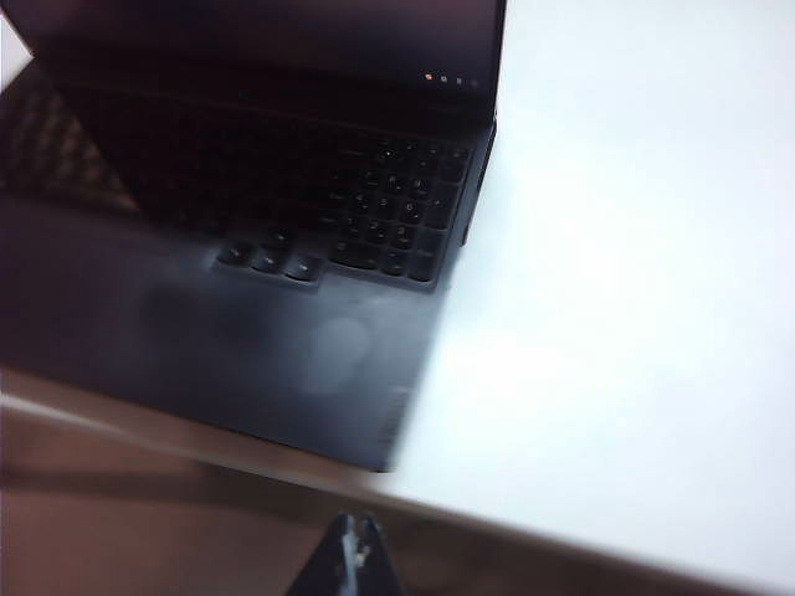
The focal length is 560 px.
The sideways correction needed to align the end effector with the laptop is 98 mm left.
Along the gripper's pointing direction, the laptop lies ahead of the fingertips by 274 mm.
